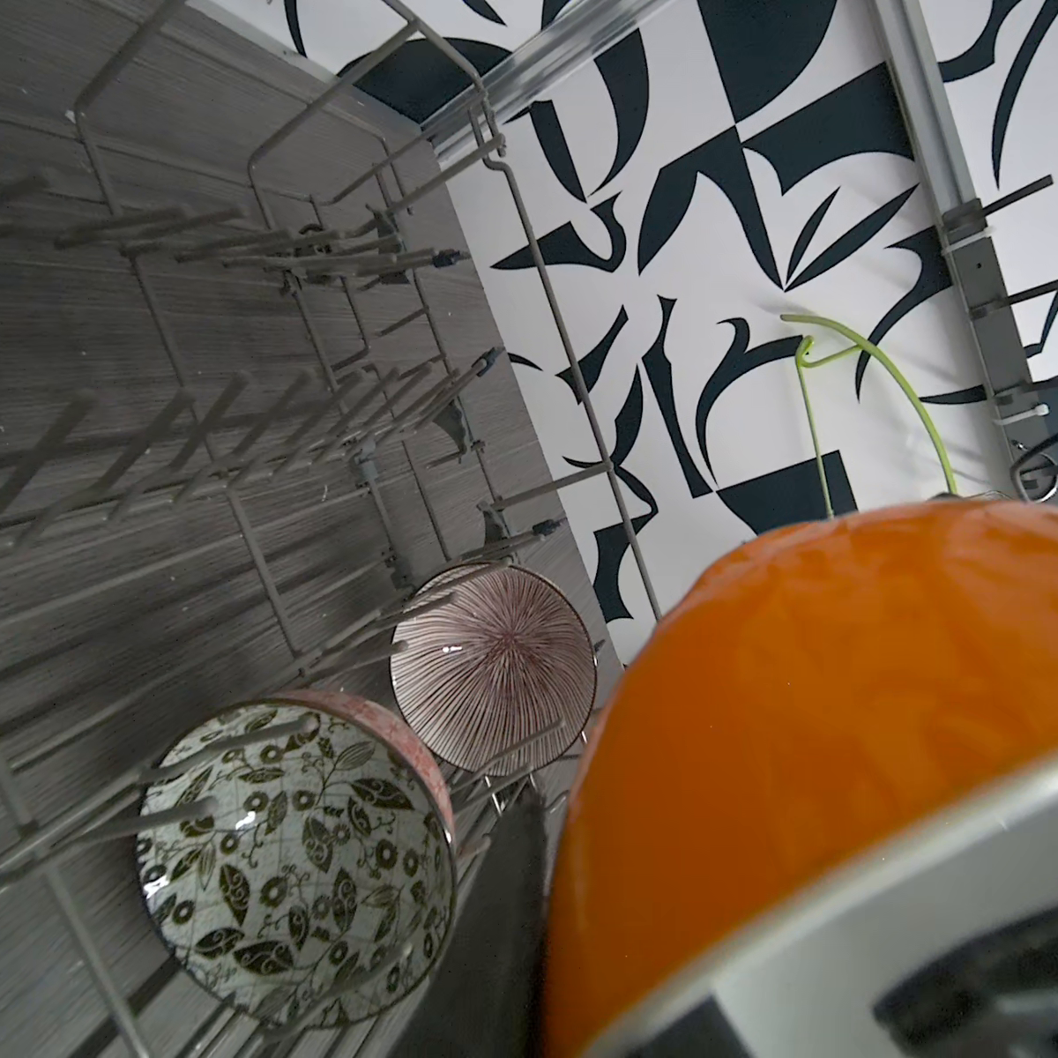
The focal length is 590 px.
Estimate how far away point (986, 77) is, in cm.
52.1
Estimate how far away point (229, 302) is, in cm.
34.4
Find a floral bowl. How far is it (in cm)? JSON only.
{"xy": [294, 856], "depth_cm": 25.5}
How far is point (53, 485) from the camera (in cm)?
24.0
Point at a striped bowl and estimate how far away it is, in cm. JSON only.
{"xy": [490, 664], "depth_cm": 36.0}
